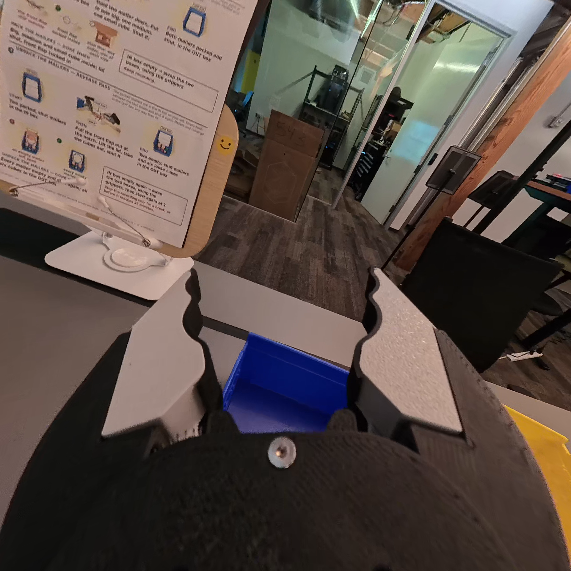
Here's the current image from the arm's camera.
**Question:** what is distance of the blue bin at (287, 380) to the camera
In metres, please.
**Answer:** about 0.380 metres

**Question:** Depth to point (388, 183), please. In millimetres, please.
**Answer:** about 4043 millimetres

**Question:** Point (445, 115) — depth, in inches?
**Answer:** about 125.8 inches

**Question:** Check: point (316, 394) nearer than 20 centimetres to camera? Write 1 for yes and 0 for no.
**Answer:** 0

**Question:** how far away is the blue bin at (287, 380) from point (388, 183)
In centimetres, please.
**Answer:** about 447.0 centimetres

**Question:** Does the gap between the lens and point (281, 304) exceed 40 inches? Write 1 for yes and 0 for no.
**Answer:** 0

